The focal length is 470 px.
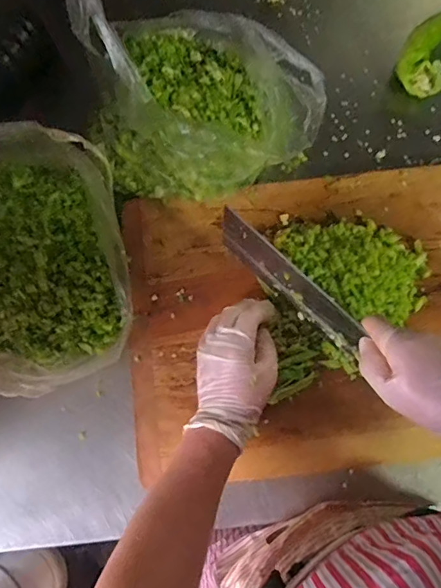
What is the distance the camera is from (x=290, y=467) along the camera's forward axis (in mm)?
506

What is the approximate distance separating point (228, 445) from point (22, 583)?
570mm

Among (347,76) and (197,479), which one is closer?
(197,479)

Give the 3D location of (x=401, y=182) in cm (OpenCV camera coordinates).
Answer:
(22.2, -13.6, 58.2)

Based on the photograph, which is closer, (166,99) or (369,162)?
(166,99)

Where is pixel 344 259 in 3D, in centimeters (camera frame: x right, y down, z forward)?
(13.9, -3.8, 52.8)

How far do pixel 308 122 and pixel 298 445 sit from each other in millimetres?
353

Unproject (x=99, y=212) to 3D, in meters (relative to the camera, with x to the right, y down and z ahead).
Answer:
(-0.134, -0.090, 0.529)

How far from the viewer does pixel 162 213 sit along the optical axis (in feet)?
1.896

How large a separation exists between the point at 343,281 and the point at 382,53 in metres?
0.372

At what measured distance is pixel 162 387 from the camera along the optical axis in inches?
20.93

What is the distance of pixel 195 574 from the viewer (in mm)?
360

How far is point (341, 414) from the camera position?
0.515 meters

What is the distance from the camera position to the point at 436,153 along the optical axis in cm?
63.7

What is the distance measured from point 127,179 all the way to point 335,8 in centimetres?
40.6

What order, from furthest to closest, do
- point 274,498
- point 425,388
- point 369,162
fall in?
point 369,162, point 274,498, point 425,388

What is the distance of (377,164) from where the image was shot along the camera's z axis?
637 mm

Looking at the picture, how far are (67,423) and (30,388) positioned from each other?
2.88 inches

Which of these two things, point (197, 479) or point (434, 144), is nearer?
point (197, 479)

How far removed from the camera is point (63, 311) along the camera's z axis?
21.10 inches

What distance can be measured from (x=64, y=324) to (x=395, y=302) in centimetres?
37.4

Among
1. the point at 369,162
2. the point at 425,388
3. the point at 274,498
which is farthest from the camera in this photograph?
the point at 369,162

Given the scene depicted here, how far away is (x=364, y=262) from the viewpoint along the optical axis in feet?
1.734
